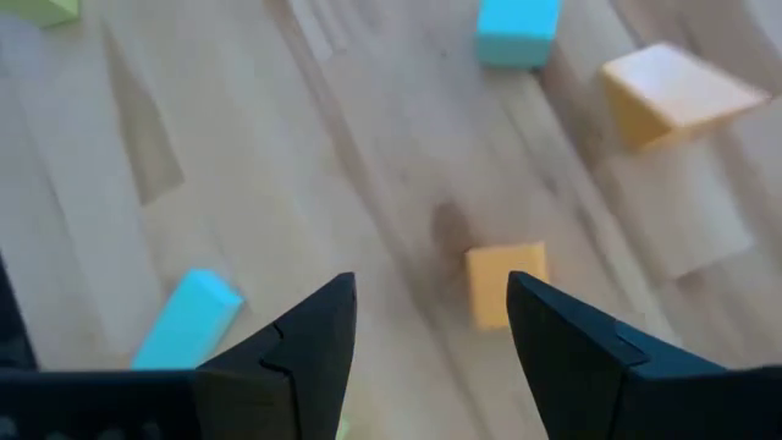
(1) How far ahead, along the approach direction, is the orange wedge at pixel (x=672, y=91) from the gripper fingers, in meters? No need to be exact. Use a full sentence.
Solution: The forward offset of the orange wedge at pixel (x=672, y=91) from the gripper's fingertips along the approach axis is 0.06 m.
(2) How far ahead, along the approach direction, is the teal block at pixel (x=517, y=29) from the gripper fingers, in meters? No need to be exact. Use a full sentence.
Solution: The forward offset of the teal block at pixel (x=517, y=29) from the gripper's fingertips along the approach axis is 0.08 m.
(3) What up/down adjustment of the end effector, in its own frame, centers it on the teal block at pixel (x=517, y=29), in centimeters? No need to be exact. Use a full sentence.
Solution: For the arm to point straight at the teal block at pixel (x=517, y=29), its up/down shift in the end effector's frame is 7 cm up.
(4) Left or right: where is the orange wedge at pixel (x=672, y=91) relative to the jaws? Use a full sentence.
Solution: The side of the gripper that the orange wedge at pixel (x=672, y=91) is on is the right.
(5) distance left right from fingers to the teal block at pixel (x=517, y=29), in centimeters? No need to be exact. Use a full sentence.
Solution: The left/right displacement of the teal block at pixel (x=517, y=29) relative to the tool tip is 4 cm to the right.
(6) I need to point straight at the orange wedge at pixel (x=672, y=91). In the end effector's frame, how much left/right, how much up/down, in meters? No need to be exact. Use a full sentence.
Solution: The alignment correction needed for the orange wedge at pixel (x=672, y=91) in the gripper's frame is 0.09 m to the right and 0.05 m up.
